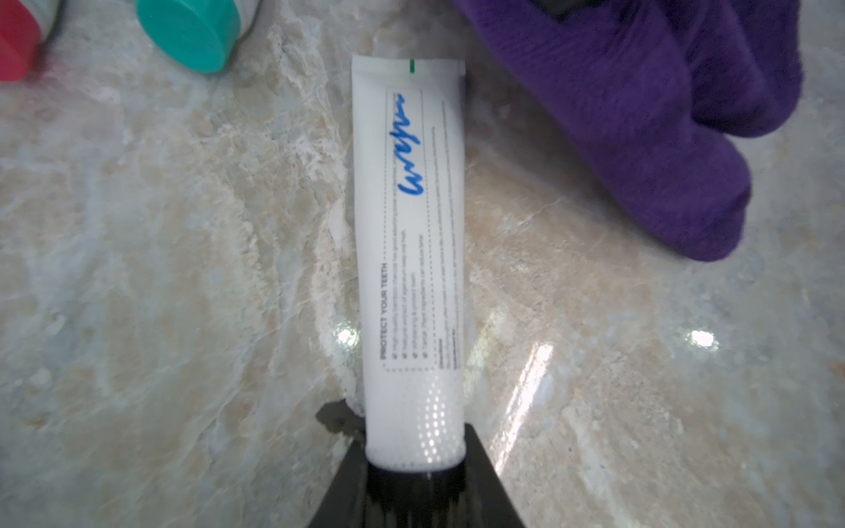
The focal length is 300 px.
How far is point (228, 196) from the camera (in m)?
0.112
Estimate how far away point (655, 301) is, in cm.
11.8
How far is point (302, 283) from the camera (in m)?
0.108
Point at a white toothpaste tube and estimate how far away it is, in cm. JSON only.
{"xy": [411, 255], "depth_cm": 9.8}
